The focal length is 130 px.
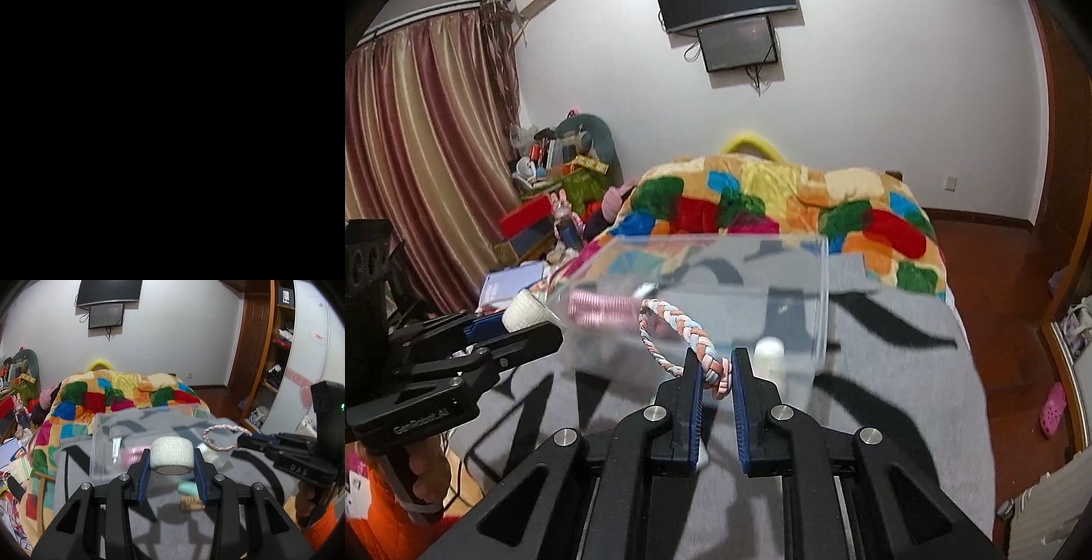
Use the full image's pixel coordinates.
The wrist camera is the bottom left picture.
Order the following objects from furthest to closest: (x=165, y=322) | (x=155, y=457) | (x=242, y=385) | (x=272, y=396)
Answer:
(x=242, y=385)
(x=165, y=322)
(x=272, y=396)
(x=155, y=457)

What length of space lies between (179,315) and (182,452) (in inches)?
74.19

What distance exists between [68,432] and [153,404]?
493 millimetres

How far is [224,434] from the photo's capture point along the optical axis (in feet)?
1.189

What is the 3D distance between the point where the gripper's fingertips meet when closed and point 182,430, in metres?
0.234

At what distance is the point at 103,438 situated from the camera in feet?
0.901

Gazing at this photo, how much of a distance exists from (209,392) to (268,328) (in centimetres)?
150.0

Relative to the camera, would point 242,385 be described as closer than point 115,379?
No

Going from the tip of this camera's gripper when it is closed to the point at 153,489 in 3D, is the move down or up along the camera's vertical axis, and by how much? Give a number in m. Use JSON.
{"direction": "down", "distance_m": 0.086}

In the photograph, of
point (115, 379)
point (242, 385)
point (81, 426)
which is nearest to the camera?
point (81, 426)

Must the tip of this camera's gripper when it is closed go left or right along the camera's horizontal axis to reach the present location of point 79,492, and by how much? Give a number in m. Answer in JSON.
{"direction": "left", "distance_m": 0.055}

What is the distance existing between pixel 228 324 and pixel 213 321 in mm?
355

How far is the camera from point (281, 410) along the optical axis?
98.6 centimetres

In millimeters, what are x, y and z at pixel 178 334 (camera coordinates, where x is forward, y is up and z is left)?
(1536, 1162, -84)

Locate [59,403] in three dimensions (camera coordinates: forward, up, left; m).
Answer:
(0.494, 0.081, 0.579)

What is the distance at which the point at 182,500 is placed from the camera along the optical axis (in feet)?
0.596

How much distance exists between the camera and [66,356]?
1.057 meters

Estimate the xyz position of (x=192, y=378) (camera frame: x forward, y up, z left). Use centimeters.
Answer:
(208.4, 67.9, -32.0)

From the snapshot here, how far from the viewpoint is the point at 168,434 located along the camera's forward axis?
13.60 inches

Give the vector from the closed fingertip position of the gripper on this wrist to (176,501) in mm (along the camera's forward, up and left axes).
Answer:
(63, -103, -7)

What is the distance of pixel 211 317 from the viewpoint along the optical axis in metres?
1.516

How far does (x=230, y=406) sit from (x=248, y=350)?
1.018m

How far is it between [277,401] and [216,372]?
4.595ft

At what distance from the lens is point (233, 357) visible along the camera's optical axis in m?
2.071

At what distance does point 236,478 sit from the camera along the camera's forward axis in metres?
0.236

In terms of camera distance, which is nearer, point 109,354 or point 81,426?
point 81,426
